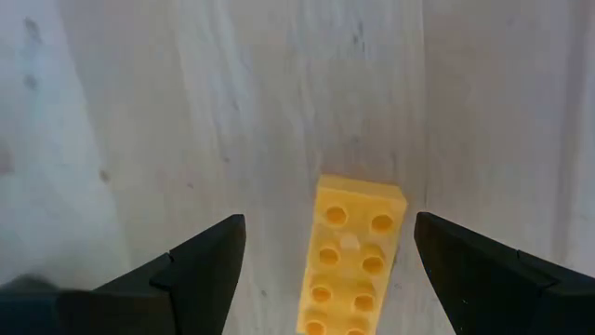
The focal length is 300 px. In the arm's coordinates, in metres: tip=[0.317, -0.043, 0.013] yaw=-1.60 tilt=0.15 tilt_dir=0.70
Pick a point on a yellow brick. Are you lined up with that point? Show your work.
Yellow brick: pixel (360, 207)
Going straight down, the gripper lands at: (327, 223)
Gap right in the image ≈ 0.011 m
Gap up in the image ≈ 0.006 m
Image right, in the arm's axes = (cos(yaw), sin(yaw)) = (cos(-1.60), sin(-1.60)) = (-0.029, -1.000)
Image up, in the arm's axes = (-sin(yaw), cos(yaw)) = (1.000, -0.029)
Move = gap right × image right + gap up × image up = 0.011 × (-0.029, -1.000) + 0.006 × (1.000, -0.029) = (0.006, -0.011) m
Target = tip + move = (0.317, -0.043) + (0.006, -0.011) = (0.323, -0.054) m
Distance to move = √(0.006² + (-0.011)²) = 0.013 m
Lined up (within 0.02 m)? 0.013 < 0.02, so yes
